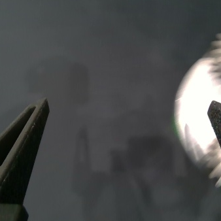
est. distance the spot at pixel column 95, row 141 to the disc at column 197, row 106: 10 centimeters
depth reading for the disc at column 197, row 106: 20 centimeters
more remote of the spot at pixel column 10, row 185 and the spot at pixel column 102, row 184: the spot at pixel column 102, row 184
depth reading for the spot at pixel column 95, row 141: 21 centimeters
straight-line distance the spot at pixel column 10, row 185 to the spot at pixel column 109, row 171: 14 centimeters
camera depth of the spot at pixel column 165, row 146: 20 centimeters
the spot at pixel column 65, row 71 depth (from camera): 22 centimeters
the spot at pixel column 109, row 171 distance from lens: 20 centimeters
